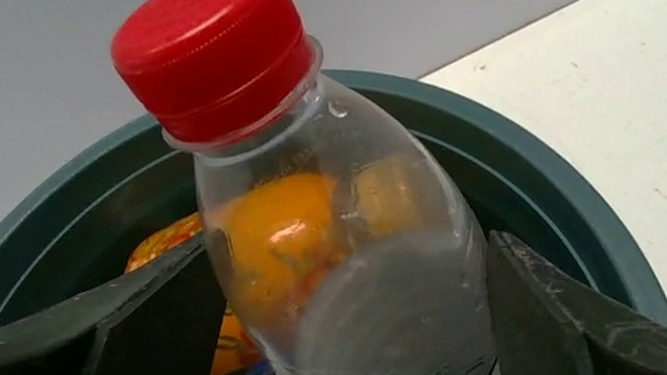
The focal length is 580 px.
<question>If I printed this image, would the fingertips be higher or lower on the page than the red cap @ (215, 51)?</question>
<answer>The fingertips are lower in the image.</answer>
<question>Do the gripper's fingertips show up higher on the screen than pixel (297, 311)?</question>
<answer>Yes.</answer>
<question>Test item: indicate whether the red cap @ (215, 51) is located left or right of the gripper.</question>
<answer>My answer: left.</answer>
